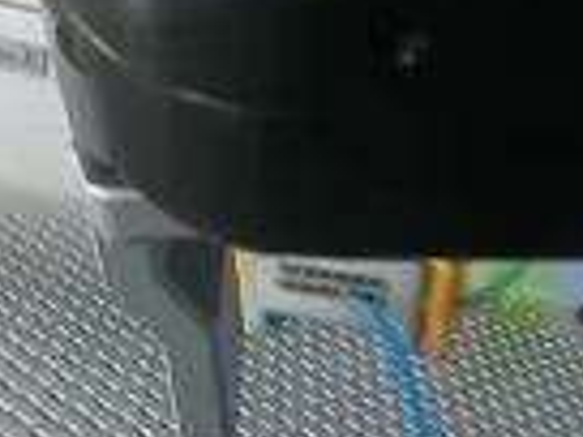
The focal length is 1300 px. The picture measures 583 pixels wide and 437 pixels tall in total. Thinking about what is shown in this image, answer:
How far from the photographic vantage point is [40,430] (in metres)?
0.532

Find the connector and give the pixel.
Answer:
(345, 284)

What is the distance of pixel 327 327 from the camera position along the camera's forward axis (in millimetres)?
721

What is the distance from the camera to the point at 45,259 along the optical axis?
0.721m

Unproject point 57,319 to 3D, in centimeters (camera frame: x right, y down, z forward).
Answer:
(-11.5, 5.0, 64.7)

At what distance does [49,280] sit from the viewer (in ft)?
2.278

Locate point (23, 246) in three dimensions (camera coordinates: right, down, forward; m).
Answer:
(-0.148, 0.016, 0.732)

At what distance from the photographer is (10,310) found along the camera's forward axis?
645mm

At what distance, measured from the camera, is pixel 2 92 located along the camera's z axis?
1.268 meters

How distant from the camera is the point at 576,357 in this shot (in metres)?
0.763

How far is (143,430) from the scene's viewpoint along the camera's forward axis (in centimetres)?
55.3

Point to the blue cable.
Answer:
[417,426]
